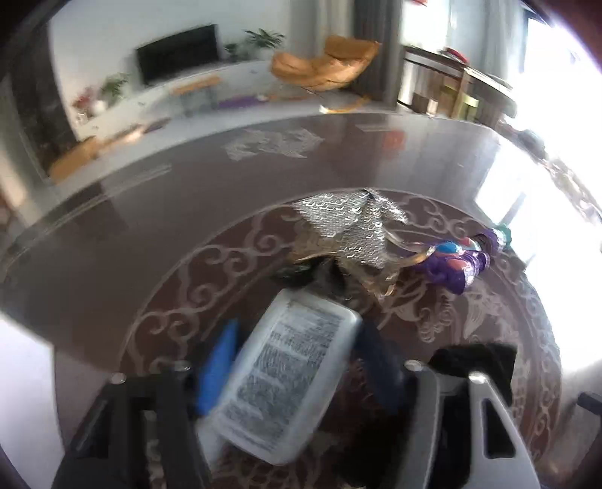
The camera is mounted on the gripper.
Which is nearer to the camera, would you say: point (356,186) or point (339,205)?
Answer:
point (339,205)
Can you estimate how far point (339,205) is from point (314,72)?
Answer:
approximately 178.6 centimetres
Seen from the camera, which is farther off, point (428,343) or point (314,72)?
Answer:
point (314,72)
Given point (461,102) and point (138,282), return the one closer to the camera.
Answer:
point (138,282)
what is distance of point (223,205) to the camera
Answer:
approximately 18.7 centimetres
What is the true 3D distance from point (138,282) to point (356,186)?
Answer:
approximately 19.9 centimetres
How far is it from point (428,343) over to point (223,205)?
Answer:
approximately 18.5 centimetres
